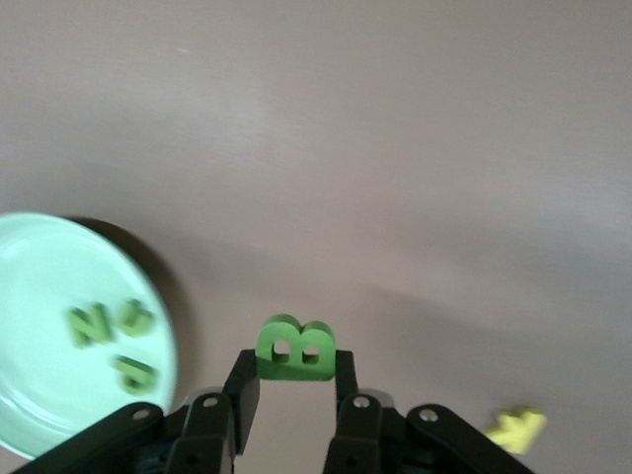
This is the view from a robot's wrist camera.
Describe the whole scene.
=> A black gripper holds a green letter B above a plain, pale greyish surface. On the left is a pale mint-green plate with a few green letter-shaped pieces on it. A blurry yellow piece lies on the surface at the lower right.
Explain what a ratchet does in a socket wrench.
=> It lets the handle swing back freely while turning the fastener in only one direction.
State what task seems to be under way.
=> The gripper seems to be sorting letter pieces, perhaps moving the green ones onto the plate.
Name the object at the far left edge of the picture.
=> A pale mint-green plate
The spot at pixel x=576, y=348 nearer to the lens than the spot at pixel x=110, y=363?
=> yes
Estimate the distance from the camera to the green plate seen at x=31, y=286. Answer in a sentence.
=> Its depth is about 30.0 cm.
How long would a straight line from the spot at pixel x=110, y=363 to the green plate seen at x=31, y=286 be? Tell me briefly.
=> About 8.7 cm, straight-line.
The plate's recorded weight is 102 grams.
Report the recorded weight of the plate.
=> 102 grams
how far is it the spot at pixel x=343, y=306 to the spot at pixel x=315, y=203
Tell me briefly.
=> Approximately 7.4 cm.
